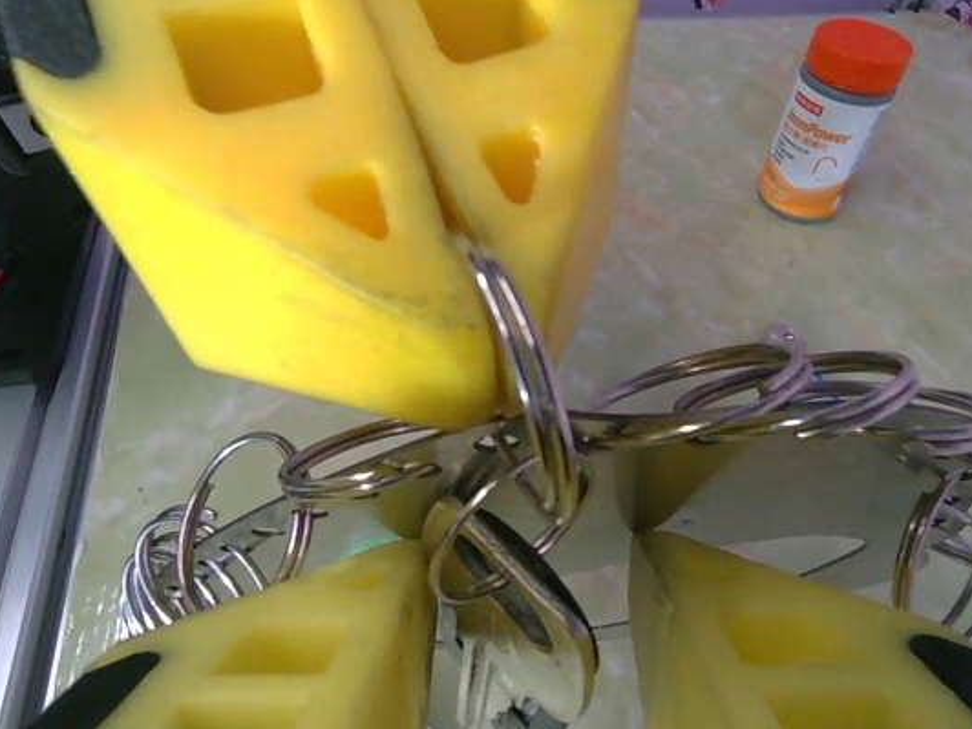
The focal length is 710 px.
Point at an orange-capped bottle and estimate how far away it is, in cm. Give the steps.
Pixel: (854, 66)
Opposite edges: (793, 218), (871, 23)
Apparent size = √((871 − 793)² + (218 − 23)²) = 210 px
Physical size ≈ 11.5 cm
Depth = focal length × physical size / apparent size = 710 × 11.5 / 210 = 38.9 cm
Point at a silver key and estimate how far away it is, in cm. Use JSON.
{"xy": [525, 636], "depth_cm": 9.5}
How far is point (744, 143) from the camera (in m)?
0.495
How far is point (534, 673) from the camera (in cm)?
10.1
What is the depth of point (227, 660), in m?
0.065
